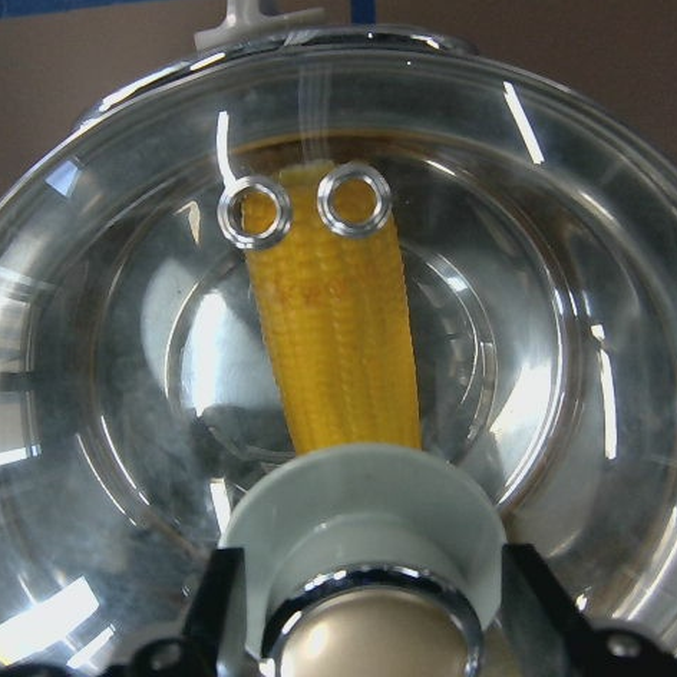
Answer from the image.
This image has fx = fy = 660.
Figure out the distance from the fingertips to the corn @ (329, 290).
roughly 87 mm

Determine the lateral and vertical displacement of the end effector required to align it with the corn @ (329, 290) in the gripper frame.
10 mm left; 67 mm up

